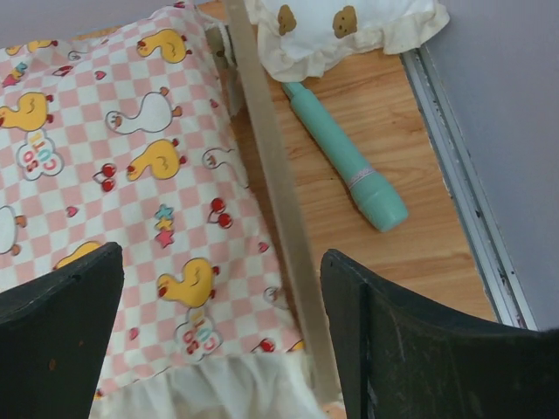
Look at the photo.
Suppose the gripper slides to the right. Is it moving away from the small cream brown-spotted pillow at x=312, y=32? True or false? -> false
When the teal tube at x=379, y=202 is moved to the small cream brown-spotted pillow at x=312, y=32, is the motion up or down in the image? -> up
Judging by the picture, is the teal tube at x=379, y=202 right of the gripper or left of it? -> right
